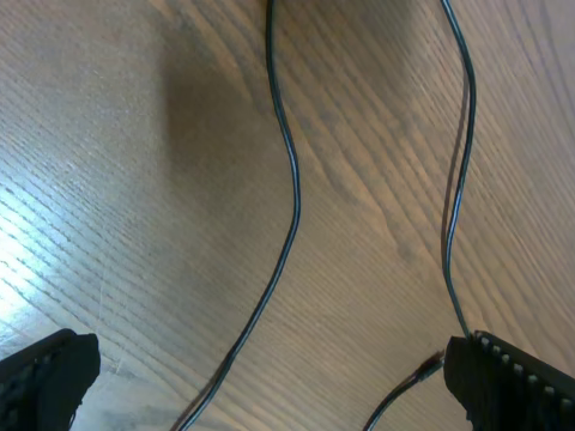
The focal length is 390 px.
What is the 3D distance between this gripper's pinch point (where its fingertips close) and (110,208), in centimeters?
16.7

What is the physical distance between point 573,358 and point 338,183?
1.205 ft

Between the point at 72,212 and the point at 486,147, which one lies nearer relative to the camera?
the point at 72,212

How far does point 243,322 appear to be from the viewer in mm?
272

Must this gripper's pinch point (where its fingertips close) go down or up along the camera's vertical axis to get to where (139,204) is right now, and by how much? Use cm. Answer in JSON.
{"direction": "up", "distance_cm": 4.1}

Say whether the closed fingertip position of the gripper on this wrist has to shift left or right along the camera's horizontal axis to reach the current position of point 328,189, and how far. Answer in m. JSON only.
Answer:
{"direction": "right", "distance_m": 0.033}

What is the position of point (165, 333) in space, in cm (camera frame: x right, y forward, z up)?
(-8.0, 25.2, -7.8)

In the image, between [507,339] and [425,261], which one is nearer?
[425,261]

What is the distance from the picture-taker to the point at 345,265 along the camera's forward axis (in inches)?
11.60

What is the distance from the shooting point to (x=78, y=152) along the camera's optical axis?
0.212 metres

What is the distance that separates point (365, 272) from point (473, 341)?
0.212m

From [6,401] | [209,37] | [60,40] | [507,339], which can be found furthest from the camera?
[507,339]

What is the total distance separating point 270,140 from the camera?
0.828ft

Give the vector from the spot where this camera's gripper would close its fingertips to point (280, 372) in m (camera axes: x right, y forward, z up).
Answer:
(-0.001, 0.198, -0.085)

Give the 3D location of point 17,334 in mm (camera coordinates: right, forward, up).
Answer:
(-157, 218, -69)

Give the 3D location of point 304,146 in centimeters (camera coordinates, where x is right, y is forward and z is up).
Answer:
(1.1, 26.2, 4.6)

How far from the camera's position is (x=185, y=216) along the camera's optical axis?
9.51 inches

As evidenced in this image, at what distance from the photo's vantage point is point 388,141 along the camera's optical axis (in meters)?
0.287

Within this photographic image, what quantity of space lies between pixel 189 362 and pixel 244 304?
2.12 inches

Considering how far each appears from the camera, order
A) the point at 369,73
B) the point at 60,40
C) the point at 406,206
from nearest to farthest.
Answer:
the point at 60,40 < the point at 369,73 < the point at 406,206

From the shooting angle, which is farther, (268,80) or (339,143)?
(339,143)

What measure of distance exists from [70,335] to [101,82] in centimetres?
16.5

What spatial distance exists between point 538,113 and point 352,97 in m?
0.184

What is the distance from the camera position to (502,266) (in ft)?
1.185

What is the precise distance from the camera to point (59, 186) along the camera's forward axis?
0.693ft

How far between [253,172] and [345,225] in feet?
0.267

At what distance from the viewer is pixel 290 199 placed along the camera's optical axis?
267 mm
